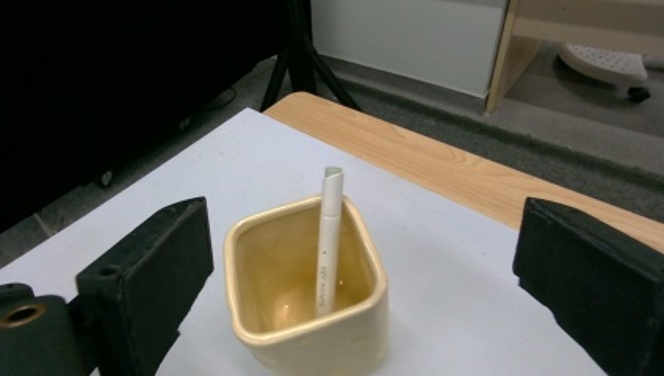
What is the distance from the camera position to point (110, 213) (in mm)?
389

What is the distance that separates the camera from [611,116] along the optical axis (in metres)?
1.295

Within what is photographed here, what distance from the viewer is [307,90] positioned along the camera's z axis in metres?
1.516

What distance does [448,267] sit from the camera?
289 mm

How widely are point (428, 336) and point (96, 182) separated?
5.140 ft

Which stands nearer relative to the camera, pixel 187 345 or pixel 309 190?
pixel 187 345

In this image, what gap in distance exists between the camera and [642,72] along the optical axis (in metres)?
1.285

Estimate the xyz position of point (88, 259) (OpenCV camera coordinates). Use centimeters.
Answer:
(-25.0, 7.4, 34.7)

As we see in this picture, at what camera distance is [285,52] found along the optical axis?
4.564ft

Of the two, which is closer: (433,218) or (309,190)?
(433,218)

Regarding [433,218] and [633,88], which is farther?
[633,88]

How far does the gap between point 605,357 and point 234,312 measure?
0.146m

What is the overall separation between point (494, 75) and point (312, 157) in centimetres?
114.8

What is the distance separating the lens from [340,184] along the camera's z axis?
0.199 m

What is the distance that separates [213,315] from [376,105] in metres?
1.389

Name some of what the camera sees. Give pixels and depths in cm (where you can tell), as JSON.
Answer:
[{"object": "cup", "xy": [309, 312]}, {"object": "pen", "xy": [328, 242], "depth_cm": 20.7}]

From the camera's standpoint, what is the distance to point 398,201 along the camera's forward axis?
346 mm

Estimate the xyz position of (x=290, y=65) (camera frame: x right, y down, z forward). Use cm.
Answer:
(-17.2, -51.5, 142.8)
